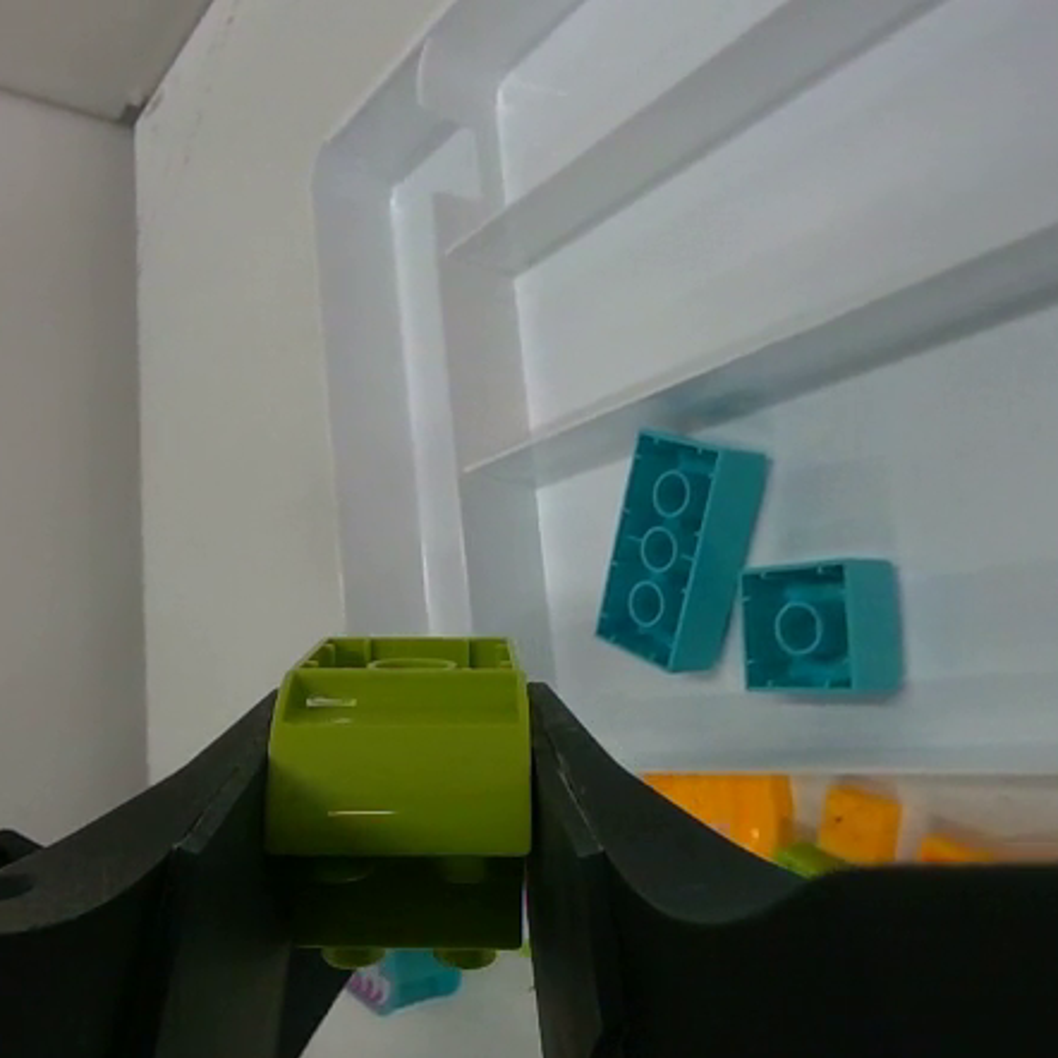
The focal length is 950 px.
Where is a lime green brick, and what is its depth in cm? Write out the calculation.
Pixel: (398, 752)
Opposite edges: (271, 746), (527, 746)
Apparent size = 527 - 271 = 256 px
Actual size ≈ 3.1 cm
Depth = focal length * actual size / apparent size = 950 * 3.1 / 256 = 11.5 cm
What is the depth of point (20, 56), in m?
0.73
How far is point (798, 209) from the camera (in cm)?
25.4
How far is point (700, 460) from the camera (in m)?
0.27
